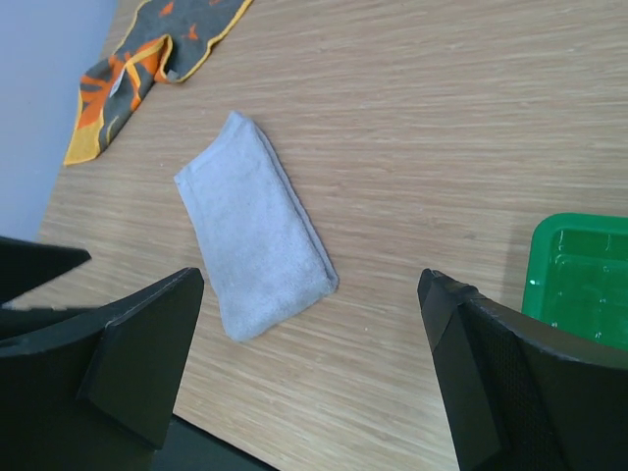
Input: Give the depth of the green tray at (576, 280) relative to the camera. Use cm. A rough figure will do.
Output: Approximately 28 cm
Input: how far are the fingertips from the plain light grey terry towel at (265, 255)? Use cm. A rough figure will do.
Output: Approximately 26 cm
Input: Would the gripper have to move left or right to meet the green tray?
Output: Right
